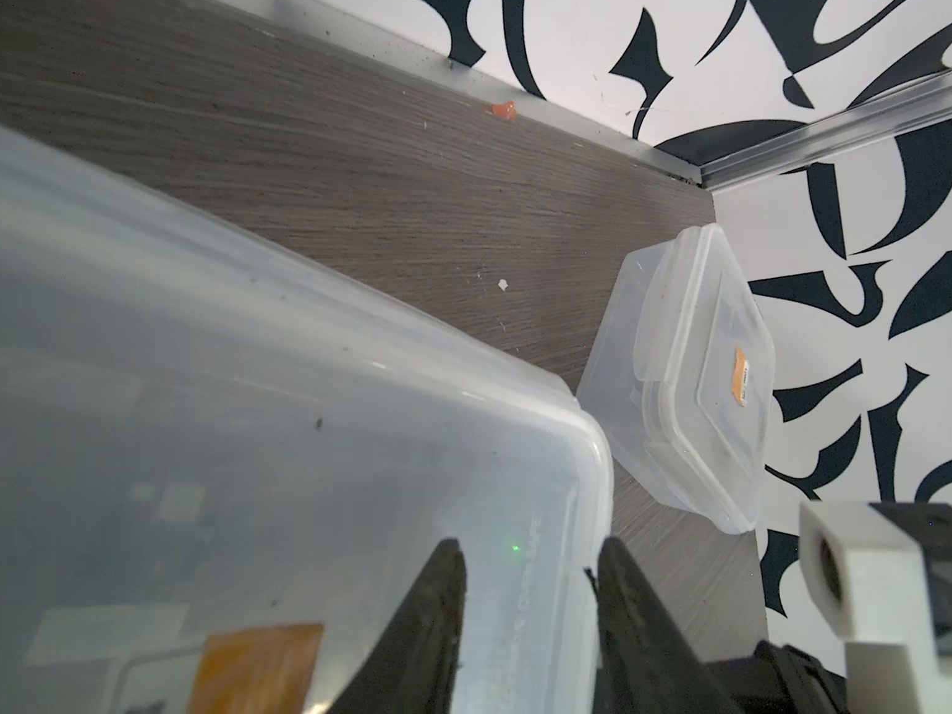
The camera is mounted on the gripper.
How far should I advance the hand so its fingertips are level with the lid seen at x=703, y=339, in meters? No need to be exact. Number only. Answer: 0.19
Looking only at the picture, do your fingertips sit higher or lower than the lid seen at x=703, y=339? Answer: lower
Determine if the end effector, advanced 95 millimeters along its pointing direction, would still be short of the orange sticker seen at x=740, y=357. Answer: yes
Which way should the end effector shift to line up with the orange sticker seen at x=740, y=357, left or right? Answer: right
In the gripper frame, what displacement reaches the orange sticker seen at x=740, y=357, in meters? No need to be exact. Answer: right by 0.17, then down by 0.08, then forward by 0.22
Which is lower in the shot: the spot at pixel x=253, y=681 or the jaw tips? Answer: the spot at pixel x=253, y=681
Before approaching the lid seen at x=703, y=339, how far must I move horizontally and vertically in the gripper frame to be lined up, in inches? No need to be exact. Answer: right by 5, then down by 2
